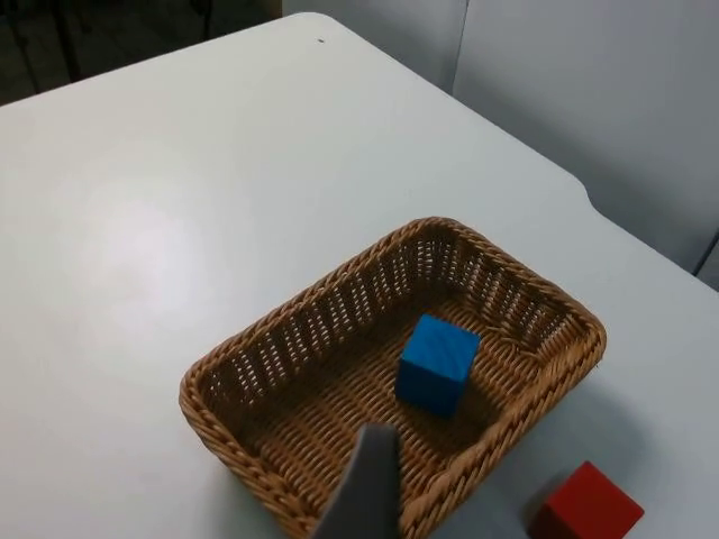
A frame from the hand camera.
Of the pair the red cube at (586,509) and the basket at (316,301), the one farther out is the basket.
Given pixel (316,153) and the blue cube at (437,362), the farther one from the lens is pixel (316,153).
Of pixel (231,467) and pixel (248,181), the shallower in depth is pixel (231,467).
